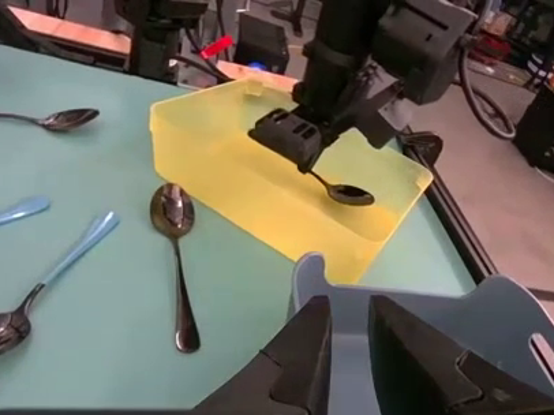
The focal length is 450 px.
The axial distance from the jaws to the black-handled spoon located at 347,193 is 38.8cm.
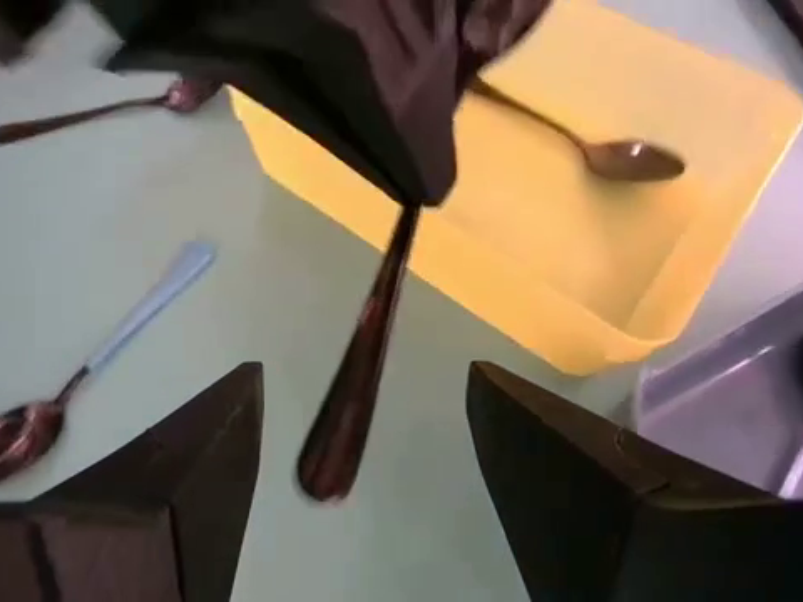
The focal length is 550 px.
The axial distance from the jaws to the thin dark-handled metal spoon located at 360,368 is 1.6cm.
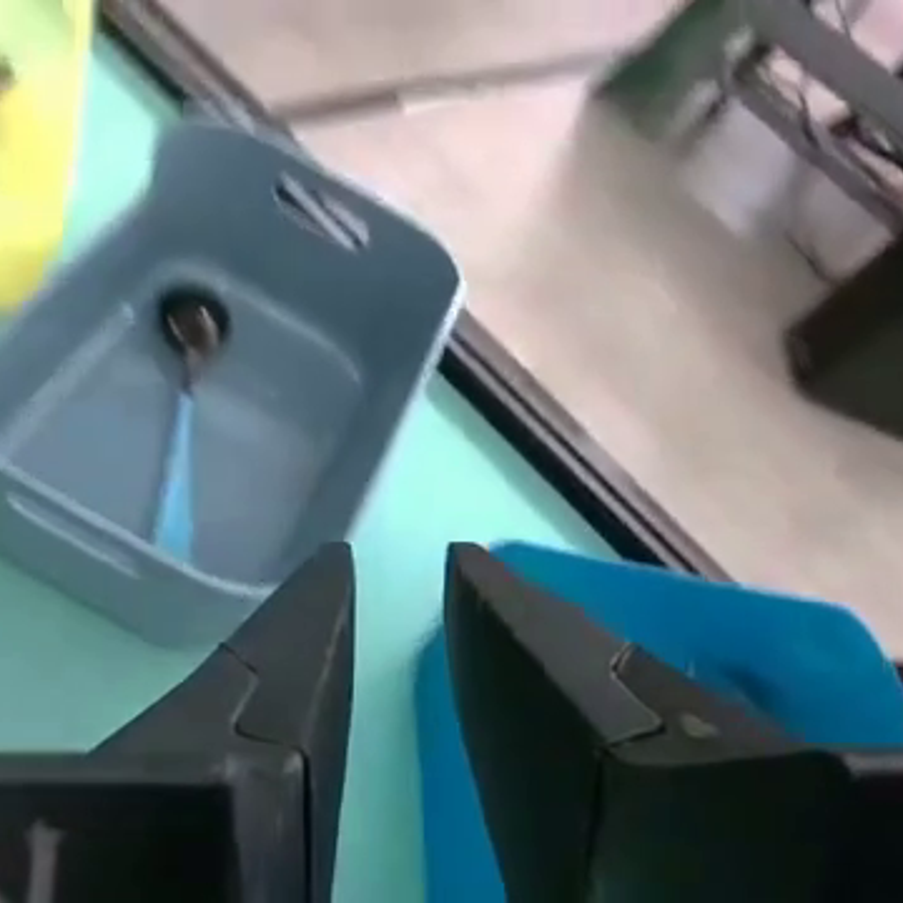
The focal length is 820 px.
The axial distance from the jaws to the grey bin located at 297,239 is 28.8cm.
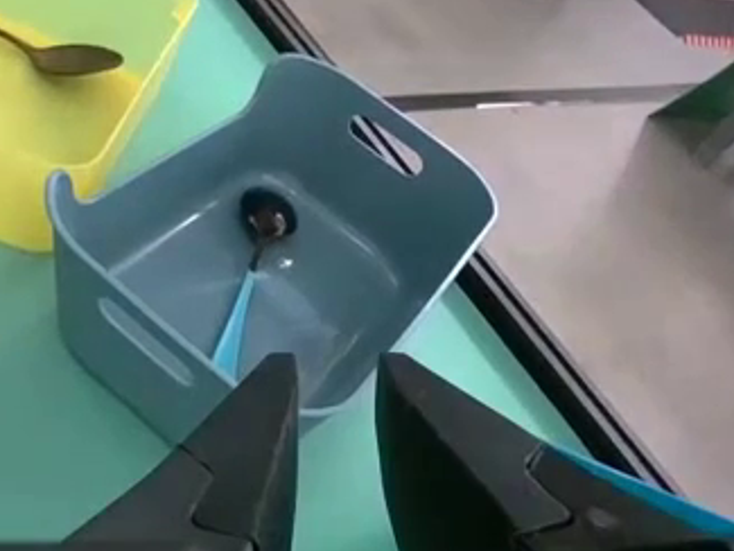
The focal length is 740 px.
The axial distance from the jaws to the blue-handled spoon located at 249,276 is 26.0cm.
